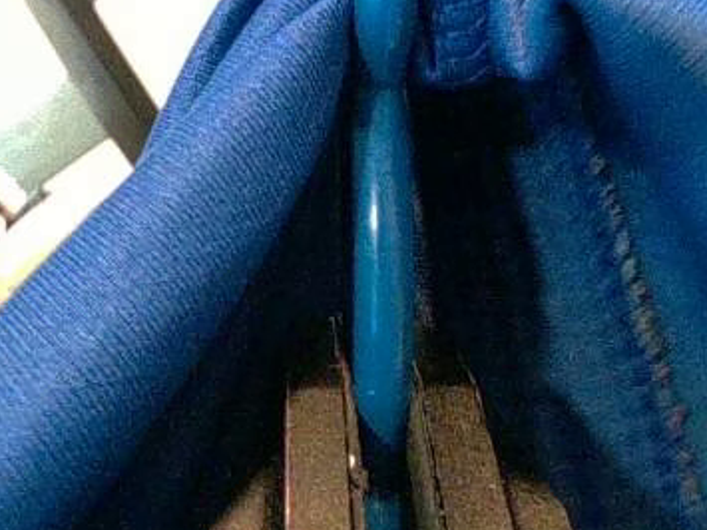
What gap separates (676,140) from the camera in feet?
0.263

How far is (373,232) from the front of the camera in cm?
8.1

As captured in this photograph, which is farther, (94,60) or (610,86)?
(94,60)

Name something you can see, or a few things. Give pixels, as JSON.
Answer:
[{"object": "blue hanger", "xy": [385, 158]}]

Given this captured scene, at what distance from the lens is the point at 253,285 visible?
8.3cm

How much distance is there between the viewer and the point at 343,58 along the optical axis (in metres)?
0.080

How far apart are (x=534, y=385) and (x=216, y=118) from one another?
0.051 metres

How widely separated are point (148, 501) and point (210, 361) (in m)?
0.016

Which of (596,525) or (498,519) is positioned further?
(596,525)

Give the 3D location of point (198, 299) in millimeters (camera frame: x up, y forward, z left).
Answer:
(-3, 75, 15)

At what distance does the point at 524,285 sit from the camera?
0.325ft

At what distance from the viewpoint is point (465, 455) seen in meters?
0.076

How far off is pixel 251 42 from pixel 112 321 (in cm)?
3.3

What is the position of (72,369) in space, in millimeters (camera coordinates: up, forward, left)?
(-9, 69, 25)

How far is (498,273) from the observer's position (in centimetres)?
10.1

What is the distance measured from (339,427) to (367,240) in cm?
1.9

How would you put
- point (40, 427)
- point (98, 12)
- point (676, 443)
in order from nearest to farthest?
point (40, 427)
point (676, 443)
point (98, 12)

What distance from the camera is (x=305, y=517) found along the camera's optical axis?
0.068 meters
